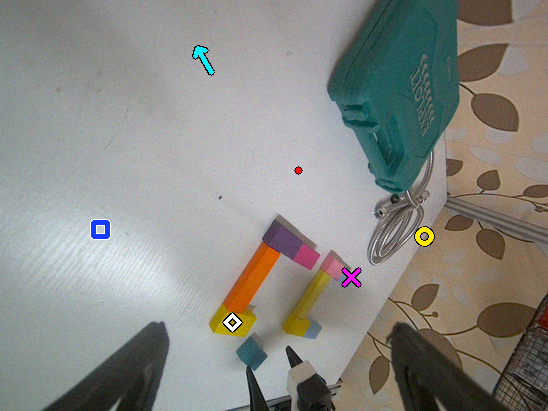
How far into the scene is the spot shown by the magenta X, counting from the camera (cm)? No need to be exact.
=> 47 cm
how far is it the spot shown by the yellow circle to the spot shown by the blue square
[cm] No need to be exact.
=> 88 cm
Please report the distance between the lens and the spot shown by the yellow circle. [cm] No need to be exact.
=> 77 cm
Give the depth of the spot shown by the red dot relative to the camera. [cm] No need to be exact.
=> 29 cm
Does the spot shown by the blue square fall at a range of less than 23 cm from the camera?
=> yep
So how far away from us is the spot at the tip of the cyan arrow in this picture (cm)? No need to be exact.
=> 17 cm
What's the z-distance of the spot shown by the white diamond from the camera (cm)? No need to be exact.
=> 29 cm
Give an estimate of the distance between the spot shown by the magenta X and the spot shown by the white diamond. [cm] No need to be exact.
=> 28 cm
